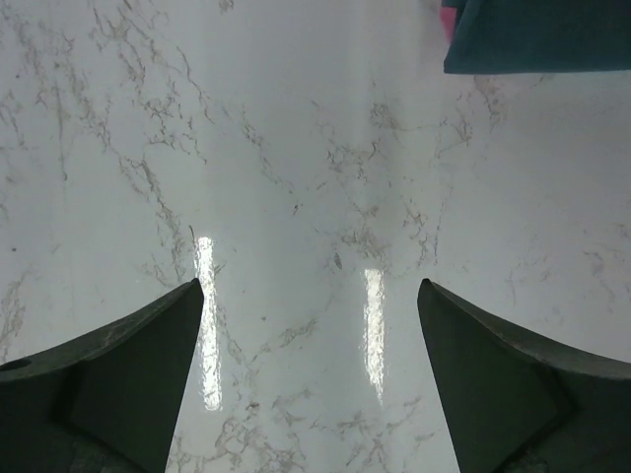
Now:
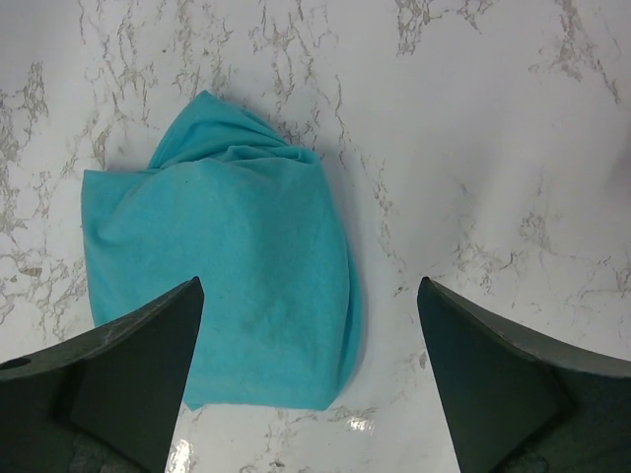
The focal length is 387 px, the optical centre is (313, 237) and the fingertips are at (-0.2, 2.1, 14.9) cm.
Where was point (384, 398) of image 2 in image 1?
[318, 307]
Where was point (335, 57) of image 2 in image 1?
[171, 32]
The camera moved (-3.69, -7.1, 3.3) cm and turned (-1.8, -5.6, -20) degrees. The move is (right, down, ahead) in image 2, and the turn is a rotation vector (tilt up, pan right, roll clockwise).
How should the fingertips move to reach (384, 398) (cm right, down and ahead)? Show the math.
In image 1: (318, 307)
Lens distortion: small
Without the rotation = (318, 307) rotated by (1.8, 5.6, 20) degrees = (333, 299)
Shift in y = 299 - 398 = -99 px
Pixels from centre = 299 - 237 = 62 px
Depth = (focal length · move down - pixels from centre · move ahead) / shift = (387 · (-7.1) - 62 · 3.3) / (-99) = (-2747.7 - 204.6) / (-99) = -2952.3 / (-99) = 29.8 cm
Right of the camera ≈ 5.5 cm
Down from the camera ≈ 12.6 cm
From the fingertips = (right, down, depth) - fingertips = (5.5, 12.6, 29.8) - (-0.2, 2.1, 14.9) = (5.7, 10.5, 14.9) cm
If I closed now, would that point be between the fingertips? no
